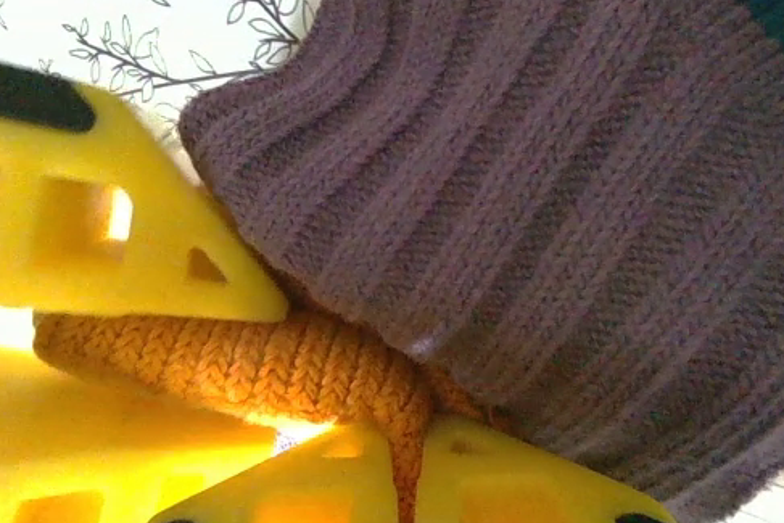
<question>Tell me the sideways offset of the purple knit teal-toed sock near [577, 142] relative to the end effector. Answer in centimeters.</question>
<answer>right by 1.7 cm</answer>
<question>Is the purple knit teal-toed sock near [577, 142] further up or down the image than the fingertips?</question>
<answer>up</answer>
